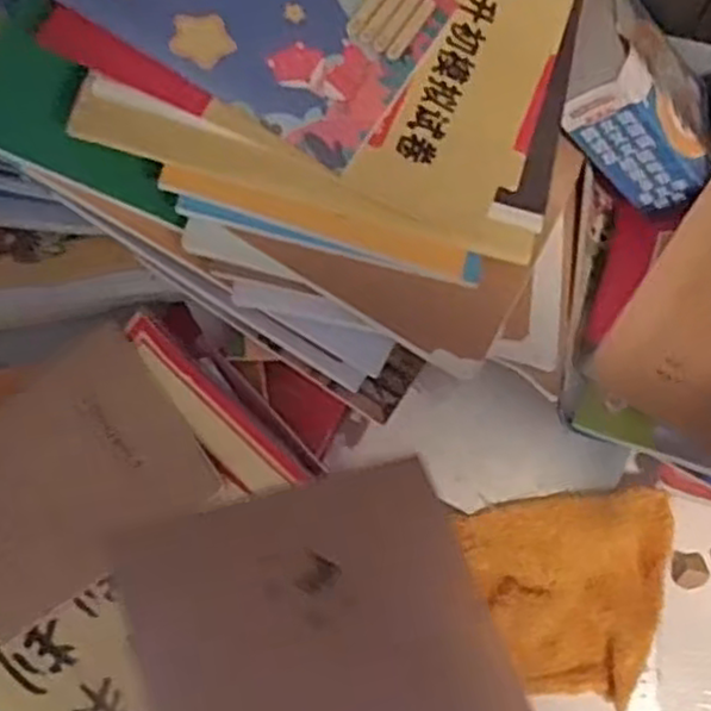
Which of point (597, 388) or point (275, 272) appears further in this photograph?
point (597, 388)

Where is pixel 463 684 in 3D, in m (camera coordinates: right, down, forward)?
(0.057, 0.173, 0.434)

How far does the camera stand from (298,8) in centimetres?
47.5

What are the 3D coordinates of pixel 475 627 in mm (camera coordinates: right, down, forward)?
(67, 150, 454)

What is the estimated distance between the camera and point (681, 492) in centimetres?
60.8

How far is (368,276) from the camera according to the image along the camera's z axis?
0.457 m

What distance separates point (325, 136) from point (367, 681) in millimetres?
285

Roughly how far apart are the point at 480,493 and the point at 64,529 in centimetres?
29.4

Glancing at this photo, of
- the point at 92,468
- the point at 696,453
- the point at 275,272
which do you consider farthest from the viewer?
the point at 92,468

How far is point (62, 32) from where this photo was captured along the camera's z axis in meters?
0.455

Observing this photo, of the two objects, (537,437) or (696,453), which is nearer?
(696,453)

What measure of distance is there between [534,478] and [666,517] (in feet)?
0.345

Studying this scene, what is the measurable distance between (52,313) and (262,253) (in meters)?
0.221

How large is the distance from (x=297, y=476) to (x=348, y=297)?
0.163 m

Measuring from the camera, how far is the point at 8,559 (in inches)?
24.22

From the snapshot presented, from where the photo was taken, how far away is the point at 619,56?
484 mm

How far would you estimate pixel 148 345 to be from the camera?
58.0 cm

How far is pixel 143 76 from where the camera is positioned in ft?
1.492

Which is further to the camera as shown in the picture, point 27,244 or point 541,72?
point 27,244

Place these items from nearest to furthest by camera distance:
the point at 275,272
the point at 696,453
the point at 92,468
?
the point at 275,272 < the point at 696,453 < the point at 92,468

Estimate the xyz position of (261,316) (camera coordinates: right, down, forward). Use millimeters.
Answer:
(-53, -23, 489)

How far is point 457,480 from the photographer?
23.66 inches

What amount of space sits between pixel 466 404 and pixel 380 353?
0.139 meters
